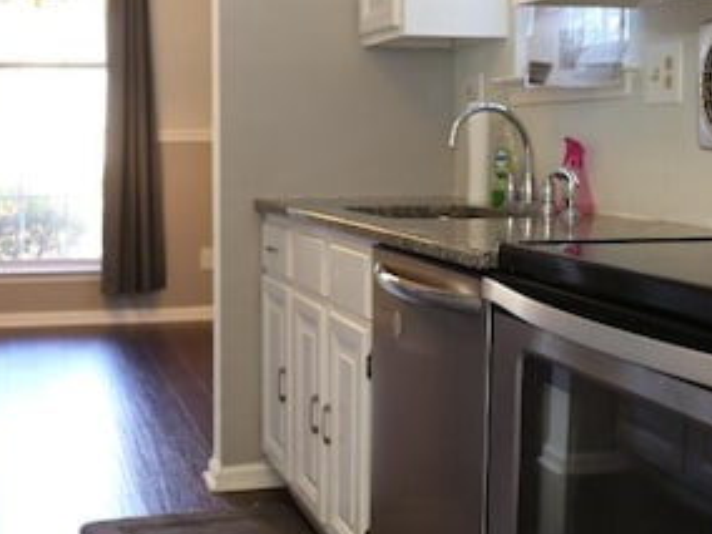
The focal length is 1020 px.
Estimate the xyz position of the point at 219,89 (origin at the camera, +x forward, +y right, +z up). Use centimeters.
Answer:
(298, -40, 53)

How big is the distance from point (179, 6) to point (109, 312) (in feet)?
5.92

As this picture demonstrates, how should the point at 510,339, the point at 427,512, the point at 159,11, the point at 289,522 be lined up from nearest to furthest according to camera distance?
1. the point at 510,339
2. the point at 427,512
3. the point at 289,522
4. the point at 159,11

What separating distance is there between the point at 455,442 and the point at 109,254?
4.20 m

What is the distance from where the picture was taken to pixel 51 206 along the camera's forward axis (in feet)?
19.1

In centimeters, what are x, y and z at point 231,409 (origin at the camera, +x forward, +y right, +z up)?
(310, -38, -43)

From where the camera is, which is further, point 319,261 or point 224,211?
point 224,211

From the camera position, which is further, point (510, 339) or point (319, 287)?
point (319, 287)

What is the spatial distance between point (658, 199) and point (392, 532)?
0.89m

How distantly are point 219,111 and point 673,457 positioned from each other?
1.99 meters

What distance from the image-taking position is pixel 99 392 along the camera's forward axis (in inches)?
166

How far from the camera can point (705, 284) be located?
1.22 m

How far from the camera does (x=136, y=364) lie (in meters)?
4.75

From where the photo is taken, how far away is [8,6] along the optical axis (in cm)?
557

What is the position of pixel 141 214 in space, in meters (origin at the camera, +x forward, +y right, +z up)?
(5.67, -1.21, 0.29)

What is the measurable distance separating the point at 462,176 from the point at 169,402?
1642 millimetres

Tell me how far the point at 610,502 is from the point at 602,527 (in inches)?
1.6

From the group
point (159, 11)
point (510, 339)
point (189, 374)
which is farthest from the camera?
point (159, 11)

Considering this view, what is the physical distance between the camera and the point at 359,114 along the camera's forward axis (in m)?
3.11

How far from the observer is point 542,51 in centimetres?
251

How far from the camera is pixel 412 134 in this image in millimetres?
3164

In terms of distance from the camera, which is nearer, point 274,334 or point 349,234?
point 349,234

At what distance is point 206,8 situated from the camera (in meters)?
5.74
